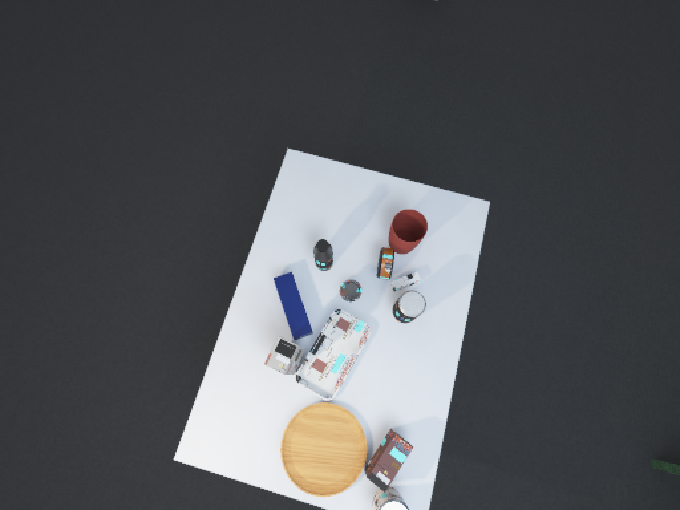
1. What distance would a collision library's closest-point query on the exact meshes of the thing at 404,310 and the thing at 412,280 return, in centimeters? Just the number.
2.5
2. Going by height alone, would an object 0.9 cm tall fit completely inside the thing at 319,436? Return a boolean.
true
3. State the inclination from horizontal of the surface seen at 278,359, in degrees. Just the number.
0
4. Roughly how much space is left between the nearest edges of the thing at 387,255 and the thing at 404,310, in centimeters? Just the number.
5.6
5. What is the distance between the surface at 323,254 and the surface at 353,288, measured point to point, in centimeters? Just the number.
16.2
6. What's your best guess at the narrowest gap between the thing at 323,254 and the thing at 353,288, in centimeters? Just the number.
5.5
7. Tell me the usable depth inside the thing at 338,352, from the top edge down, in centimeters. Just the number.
2.0
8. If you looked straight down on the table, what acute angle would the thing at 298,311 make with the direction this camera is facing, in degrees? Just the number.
23
